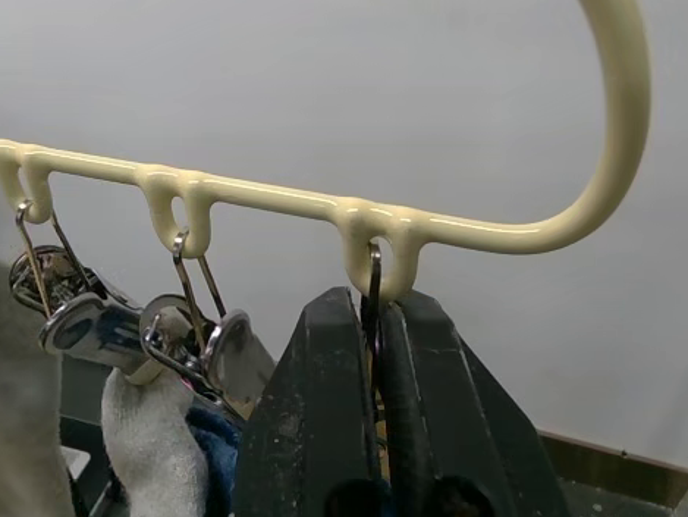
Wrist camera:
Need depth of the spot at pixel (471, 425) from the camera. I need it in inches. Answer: around 3 inches
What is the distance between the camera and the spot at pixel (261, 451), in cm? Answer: around 6 centimetres
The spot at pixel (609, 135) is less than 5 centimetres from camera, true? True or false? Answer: false
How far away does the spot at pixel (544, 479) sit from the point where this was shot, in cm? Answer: around 6 centimetres
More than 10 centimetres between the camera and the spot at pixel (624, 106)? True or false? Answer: false
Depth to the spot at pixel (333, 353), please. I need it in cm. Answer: around 8 centimetres
